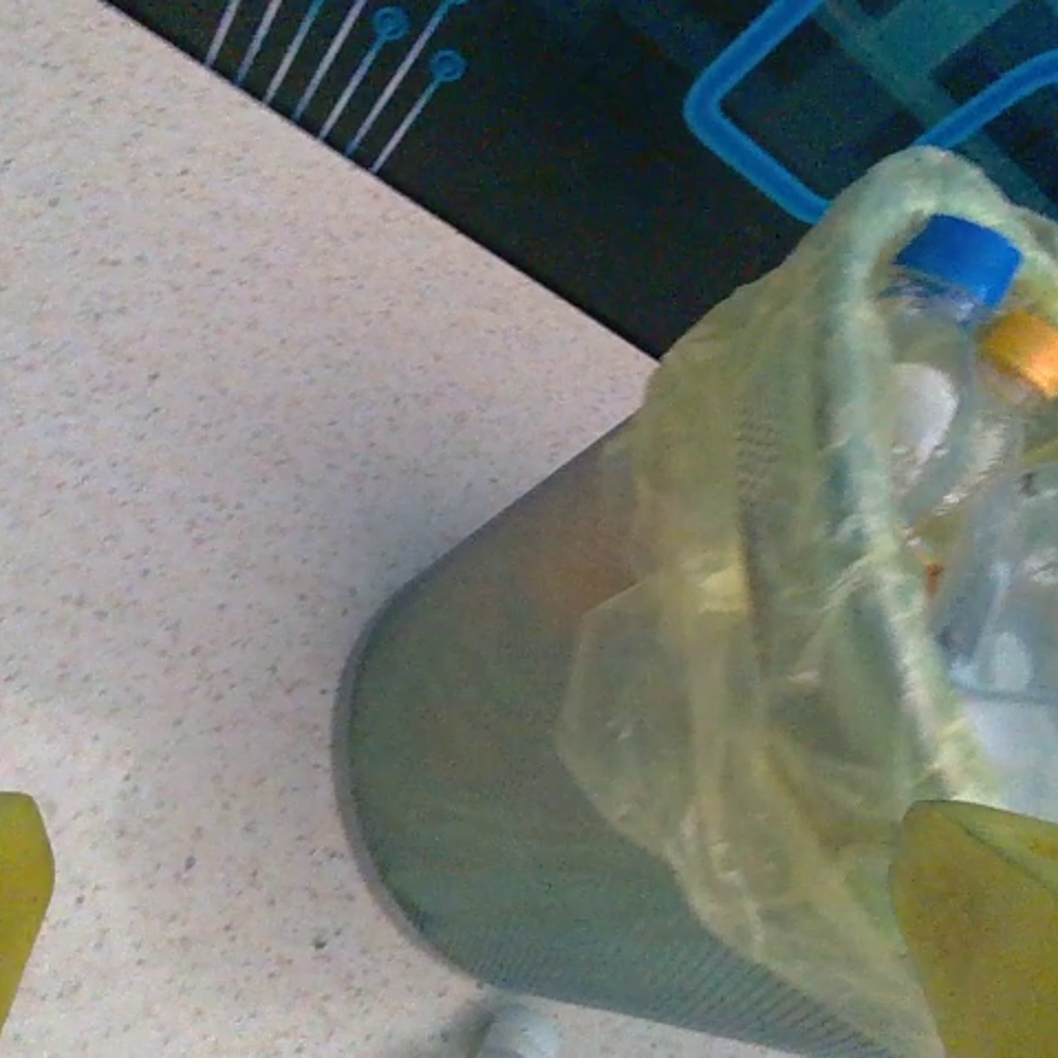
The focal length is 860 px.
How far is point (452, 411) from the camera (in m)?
0.50
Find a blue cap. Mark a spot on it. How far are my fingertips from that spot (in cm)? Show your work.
Where the fingertips would meet: at (467, 842), depth ≈ 9.3 cm
Blue cap: at (968, 254), depth ≈ 23.6 cm
Forward = object depth − fingertip depth = 23.6 − 9.3 = 14.3 cm
Right of the fingertips ≈ 14.1 cm
Down from the fingertips ≈ -11.0 cm
Total distance = √(forward² + right² + down²) = √(14.3² + 14.1² + (-11.0)²) = 22.9 cm
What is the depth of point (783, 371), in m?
0.19
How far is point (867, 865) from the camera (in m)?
0.16
